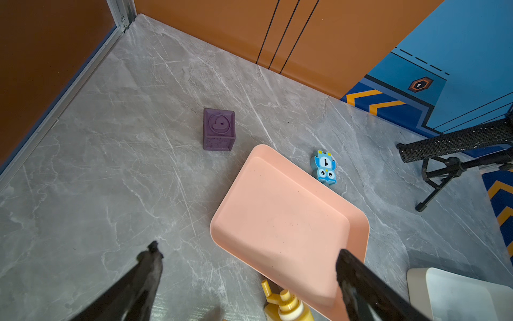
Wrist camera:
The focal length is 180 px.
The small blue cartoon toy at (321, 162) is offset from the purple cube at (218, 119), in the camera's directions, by 214 mm right, 73 mm down and 76 mm forward.
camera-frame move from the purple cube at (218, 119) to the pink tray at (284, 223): 121 mm right, 180 mm down and 22 mm forward
